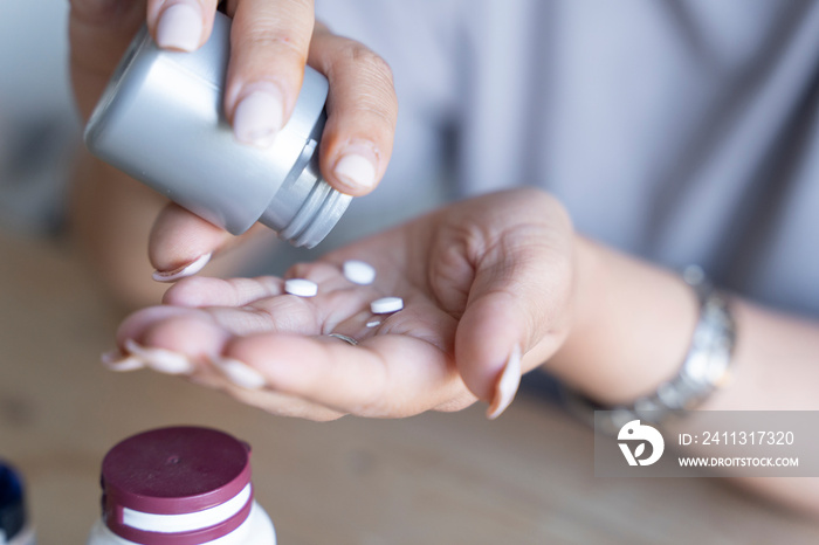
Teleop here, how wide is the silver pill bottle near (206, 149) so I can set the jaws? Measure in millimeters. Number only.
56
Whats the length of the silver pill bottle near (206, 149)
Measure in millimeters. Number only.
80
